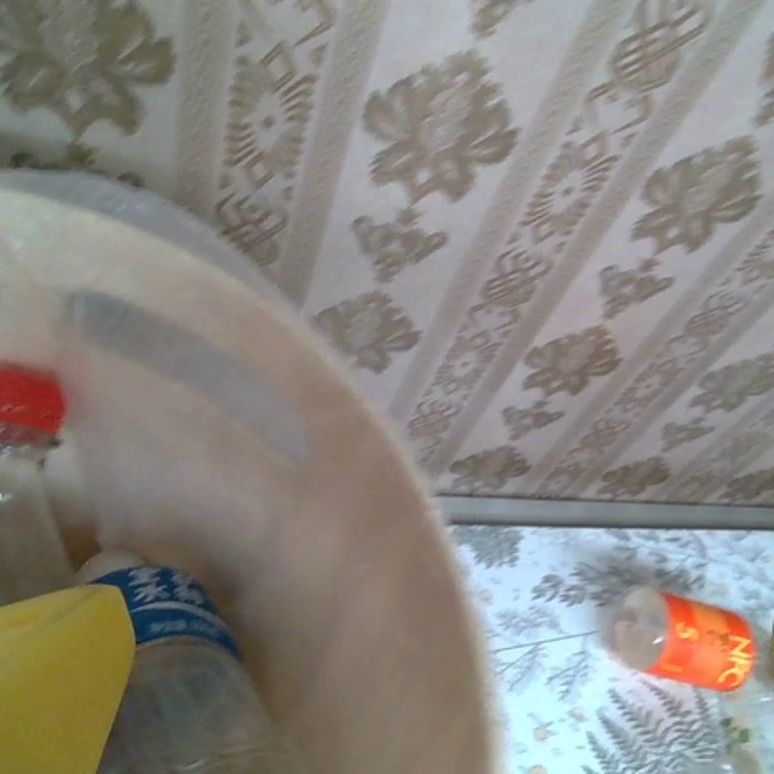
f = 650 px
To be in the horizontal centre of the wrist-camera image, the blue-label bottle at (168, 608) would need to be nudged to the right.
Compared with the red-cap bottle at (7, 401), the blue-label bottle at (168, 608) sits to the right in the photo.
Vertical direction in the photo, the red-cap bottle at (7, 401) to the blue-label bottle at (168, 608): down.
